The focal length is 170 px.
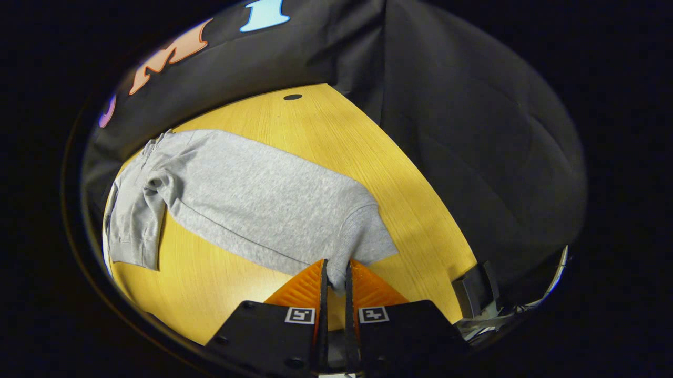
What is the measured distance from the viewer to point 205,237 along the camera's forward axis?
5.76 inches

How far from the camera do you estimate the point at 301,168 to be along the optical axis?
0.22 metres

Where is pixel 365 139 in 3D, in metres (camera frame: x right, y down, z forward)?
(0.050, -0.106, 0.277)

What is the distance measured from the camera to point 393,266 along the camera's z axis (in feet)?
0.48

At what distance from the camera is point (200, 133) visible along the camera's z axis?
28.0 cm

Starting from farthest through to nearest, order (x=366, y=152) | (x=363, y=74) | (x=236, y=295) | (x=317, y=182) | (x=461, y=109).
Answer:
(x=363, y=74) > (x=461, y=109) > (x=366, y=152) > (x=317, y=182) > (x=236, y=295)

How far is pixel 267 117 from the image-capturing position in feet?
1.08

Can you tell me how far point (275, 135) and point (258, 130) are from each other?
52 millimetres

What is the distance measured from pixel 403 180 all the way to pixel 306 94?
433mm

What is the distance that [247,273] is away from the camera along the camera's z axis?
0.14 meters

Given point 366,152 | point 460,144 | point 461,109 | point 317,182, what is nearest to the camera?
point 317,182

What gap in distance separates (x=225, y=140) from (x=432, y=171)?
0.73m

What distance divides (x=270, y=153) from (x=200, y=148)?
0.606 feet

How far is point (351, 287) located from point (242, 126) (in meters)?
0.39

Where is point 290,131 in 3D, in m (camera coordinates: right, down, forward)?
(-0.087, -0.133, 0.290)

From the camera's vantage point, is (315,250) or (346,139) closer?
(315,250)

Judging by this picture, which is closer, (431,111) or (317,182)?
(317,182)

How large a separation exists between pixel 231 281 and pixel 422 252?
20.7 centimetres

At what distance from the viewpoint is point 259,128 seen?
30.0cm

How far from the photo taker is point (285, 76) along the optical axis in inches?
17.50

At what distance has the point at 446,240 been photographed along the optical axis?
6.35 inches

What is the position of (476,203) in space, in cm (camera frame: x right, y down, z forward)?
(52.7, 4.1, 47.4)
